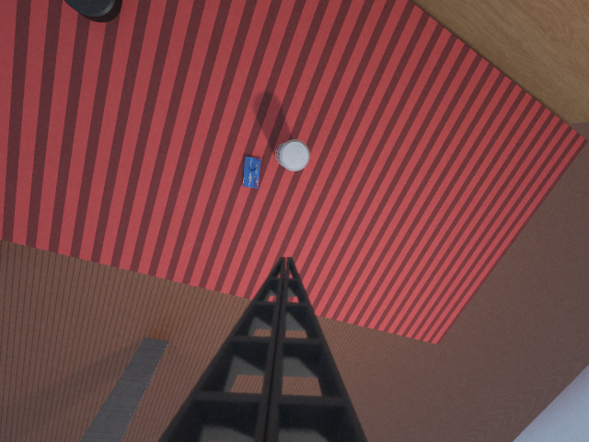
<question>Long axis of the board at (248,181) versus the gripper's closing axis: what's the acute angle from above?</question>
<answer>83°</answer>
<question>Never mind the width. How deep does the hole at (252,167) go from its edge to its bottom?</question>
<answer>0.7 centimeters</answer>
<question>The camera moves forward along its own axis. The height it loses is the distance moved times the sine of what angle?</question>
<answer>70°</answer>
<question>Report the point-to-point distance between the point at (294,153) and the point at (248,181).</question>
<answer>16.6 centimeters</answer>
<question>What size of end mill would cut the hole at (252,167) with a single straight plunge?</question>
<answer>1.8 centimeters</answer>
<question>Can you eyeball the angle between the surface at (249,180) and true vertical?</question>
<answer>90°</answer>
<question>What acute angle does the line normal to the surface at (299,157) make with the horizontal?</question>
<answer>90°</answer>
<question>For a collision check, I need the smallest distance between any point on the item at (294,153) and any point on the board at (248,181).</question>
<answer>3.3 centimeters</answer>
